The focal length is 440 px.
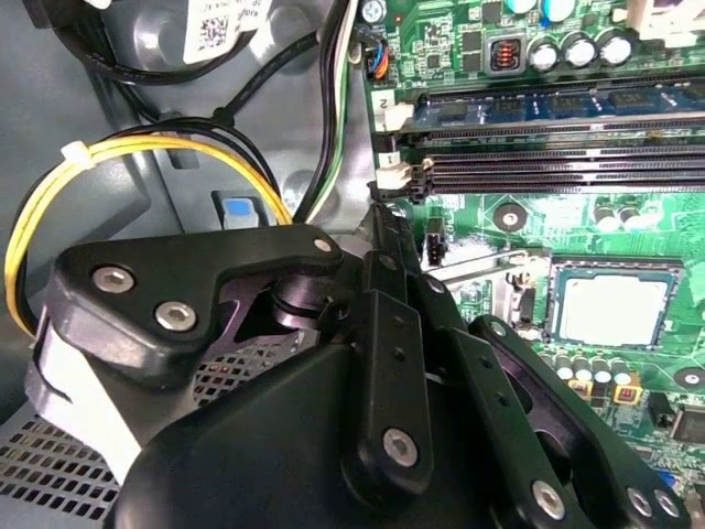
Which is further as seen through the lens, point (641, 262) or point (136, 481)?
point (641, 262)

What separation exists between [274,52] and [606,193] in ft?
0.419

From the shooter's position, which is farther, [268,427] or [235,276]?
[235,276]

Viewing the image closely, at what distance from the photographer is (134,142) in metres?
0.113

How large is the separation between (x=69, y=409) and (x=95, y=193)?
12.2 cm

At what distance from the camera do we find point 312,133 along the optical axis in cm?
17.5

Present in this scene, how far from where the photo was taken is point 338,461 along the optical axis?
2.53 inches

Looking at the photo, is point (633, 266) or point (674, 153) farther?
point (633, 266)

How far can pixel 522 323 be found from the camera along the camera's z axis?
0.184 metres

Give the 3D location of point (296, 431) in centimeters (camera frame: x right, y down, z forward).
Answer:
(-0.8, 2.5, 6.5)

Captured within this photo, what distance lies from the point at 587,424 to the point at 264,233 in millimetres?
85

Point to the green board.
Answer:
(519, 237)

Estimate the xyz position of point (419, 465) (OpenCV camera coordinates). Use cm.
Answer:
(1.0, 2.9, 6.2)

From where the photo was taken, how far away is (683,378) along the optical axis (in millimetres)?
181

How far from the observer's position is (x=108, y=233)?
0.592 feet

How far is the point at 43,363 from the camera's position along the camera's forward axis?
0.249ft

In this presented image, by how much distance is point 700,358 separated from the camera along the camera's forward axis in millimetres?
174
